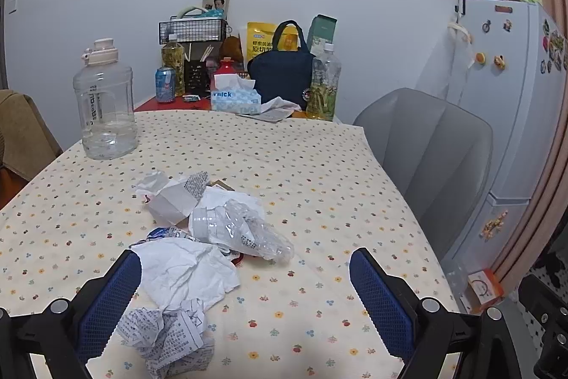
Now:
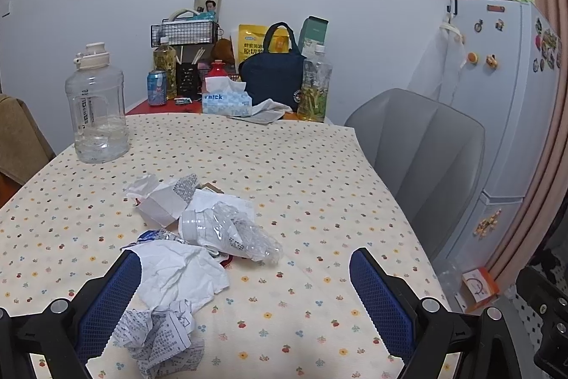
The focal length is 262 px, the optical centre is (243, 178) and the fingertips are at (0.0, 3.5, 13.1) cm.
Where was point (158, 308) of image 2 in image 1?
[169, 307]
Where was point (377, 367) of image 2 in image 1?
[387, 367]
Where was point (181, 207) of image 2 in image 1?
[191, 204]
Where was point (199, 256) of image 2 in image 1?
[210, 254]
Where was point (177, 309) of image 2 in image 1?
[189, 308]
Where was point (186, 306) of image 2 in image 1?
[198, 306]
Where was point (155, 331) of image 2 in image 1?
[166, 330]
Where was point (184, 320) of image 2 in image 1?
[196, 319]
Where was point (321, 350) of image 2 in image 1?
[332, 350]
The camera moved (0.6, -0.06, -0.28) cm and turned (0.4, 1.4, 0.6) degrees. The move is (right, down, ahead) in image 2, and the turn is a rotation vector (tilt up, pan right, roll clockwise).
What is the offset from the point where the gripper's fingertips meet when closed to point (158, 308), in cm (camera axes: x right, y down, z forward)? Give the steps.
In image 1: (169, 307)
Lens distortion: too large to triangulate
Depth ≈ 20.6 cm
Right of the camera ≈ -7.6 cm
Down from the camera ≈ 11.7 cm
Offset = (right, down, depth) - fingertips = (-7.6, 11.7, 20.6) - (0.0, 3.5, 13.1) = (-7.6, 8.2, 7.5) cm
Between the fingers? no
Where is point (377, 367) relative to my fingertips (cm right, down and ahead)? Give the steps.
In image 1: (387, 367)
Lens distortion: too large to triangulate
Depth ≈ 16.5 cm
Right of the camera ≈ 12.0 cm
Down from the camera ≈ 16.9 cm
Offset = (right, down, depth) - fingertips = (12.0, 16.9, 16.5) - (0.0, 3.5, 13.1) = (12.0, 13.4, 3.4) cm
Between the fingers? no
